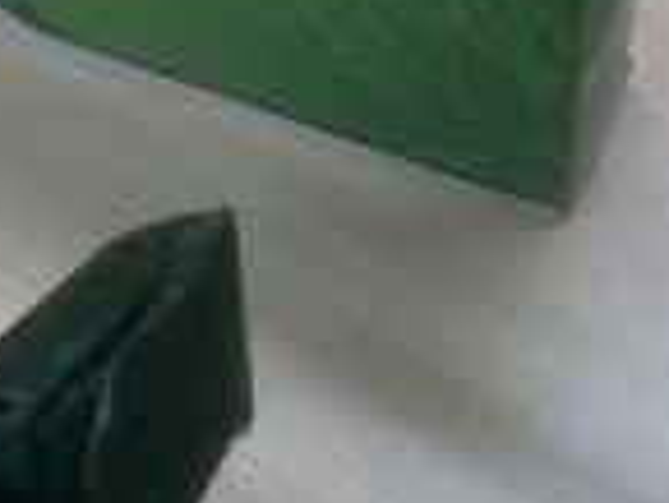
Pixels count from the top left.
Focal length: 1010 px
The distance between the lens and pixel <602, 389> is 13.3 cm.
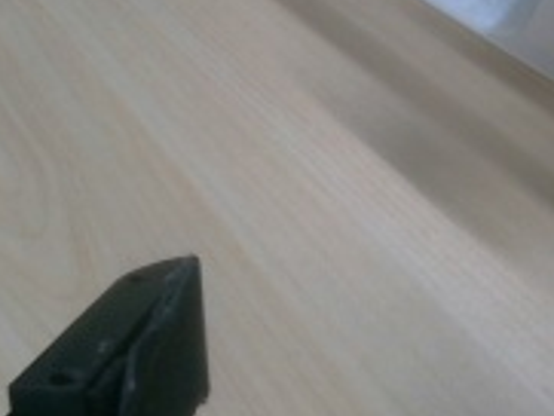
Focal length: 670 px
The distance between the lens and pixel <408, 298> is 17.3 cm.
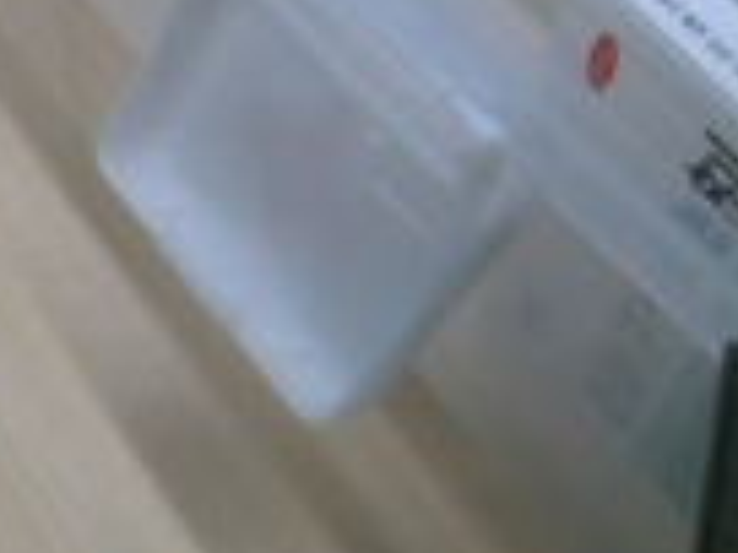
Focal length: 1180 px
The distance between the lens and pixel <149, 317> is 25.1 cm.
